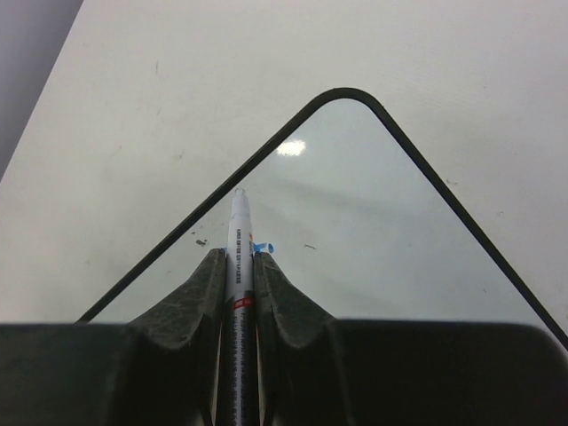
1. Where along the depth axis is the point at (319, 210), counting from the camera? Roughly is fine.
219 mm
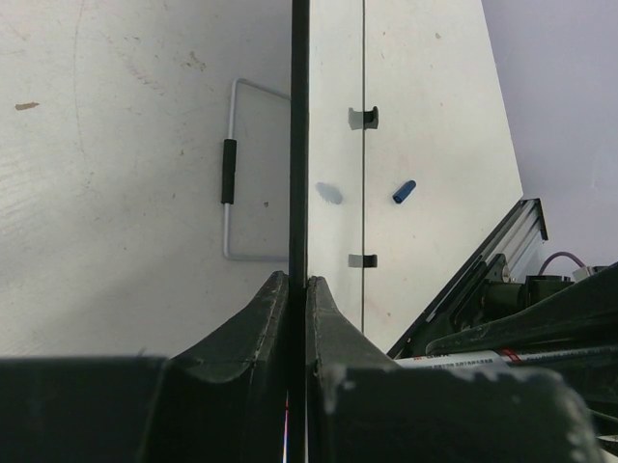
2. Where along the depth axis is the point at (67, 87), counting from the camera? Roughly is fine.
266 mm
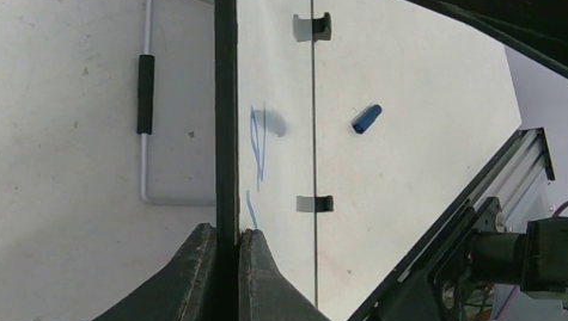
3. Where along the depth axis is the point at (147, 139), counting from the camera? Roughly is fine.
340 mm
